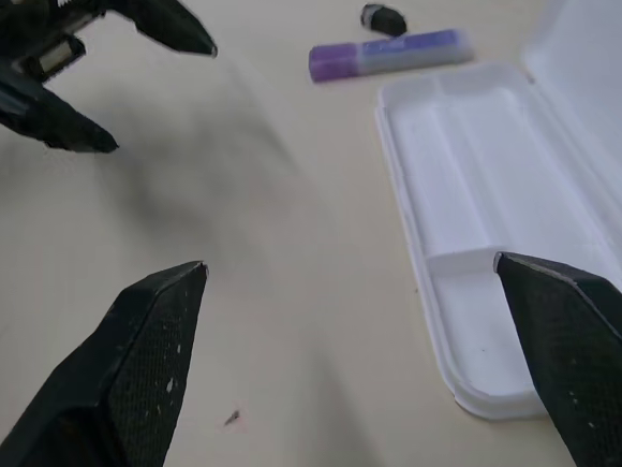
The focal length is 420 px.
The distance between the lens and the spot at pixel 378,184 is 24.2 cm.
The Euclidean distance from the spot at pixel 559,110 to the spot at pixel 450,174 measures 8.5 cm.
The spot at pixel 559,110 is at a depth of 25.5 cm.
